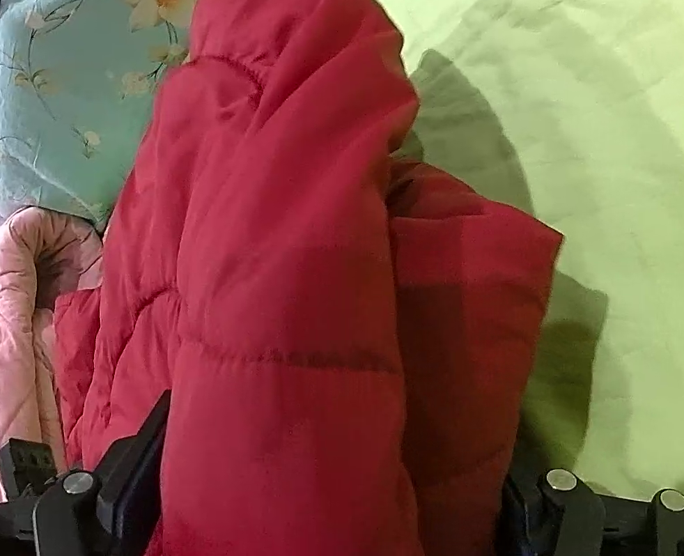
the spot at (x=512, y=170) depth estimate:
15 cm
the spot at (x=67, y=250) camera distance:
77 cm
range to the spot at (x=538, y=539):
7 cm
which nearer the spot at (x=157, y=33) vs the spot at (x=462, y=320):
The spot at (x=462, y=320)
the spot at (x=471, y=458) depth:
8 cm
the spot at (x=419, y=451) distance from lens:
8 cm
